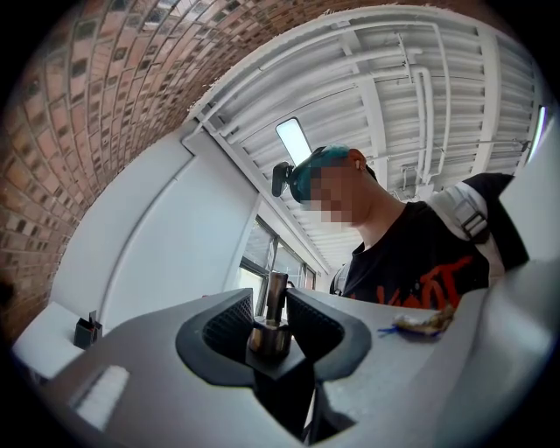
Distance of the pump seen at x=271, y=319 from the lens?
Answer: about 10 centimetres
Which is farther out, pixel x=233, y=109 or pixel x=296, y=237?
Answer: pixel x=296, y=237
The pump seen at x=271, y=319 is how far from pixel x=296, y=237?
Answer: about 266 centimetres
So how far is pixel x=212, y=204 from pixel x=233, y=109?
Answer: about 112 centimetres
